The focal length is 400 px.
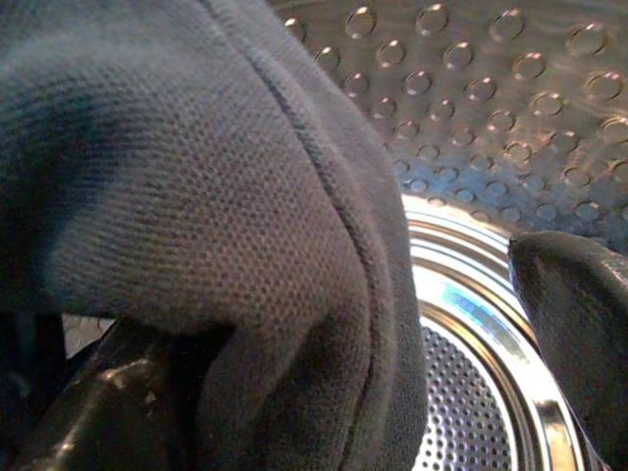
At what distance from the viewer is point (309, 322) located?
0.187 ft

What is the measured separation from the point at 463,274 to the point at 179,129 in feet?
1.648

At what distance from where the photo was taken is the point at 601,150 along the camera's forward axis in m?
0.335

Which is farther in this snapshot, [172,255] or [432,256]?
[432,256]

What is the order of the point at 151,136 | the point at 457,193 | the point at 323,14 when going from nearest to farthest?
the point at 151,136 → the point at 323,14 → the point at 457,193

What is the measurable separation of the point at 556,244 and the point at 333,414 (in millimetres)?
54

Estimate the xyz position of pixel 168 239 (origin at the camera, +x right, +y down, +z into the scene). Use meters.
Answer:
(-0.019, 0.001, 0.052)

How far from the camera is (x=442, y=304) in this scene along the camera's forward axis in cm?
52.0

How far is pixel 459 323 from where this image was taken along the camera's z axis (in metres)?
0.508

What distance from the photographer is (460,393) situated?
490mm

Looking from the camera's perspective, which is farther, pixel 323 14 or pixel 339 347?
pixel 323 14

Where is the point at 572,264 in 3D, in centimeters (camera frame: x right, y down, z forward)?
(4.7, 0.6, 7.2)

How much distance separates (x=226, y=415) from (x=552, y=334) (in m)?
0.066

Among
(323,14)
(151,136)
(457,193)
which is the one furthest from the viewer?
(457,193)

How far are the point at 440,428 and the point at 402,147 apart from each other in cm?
34.4

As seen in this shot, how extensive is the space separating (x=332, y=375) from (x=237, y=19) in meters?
0.057

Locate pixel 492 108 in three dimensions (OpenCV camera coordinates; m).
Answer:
(0.151, -0.104, 0.337)

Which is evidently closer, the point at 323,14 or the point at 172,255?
the point at 172,255

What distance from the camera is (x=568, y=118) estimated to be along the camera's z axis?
321mm

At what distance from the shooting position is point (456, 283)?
1.668 ft

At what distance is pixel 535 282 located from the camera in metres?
0.084

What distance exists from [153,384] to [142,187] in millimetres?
29

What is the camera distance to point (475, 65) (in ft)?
1.005
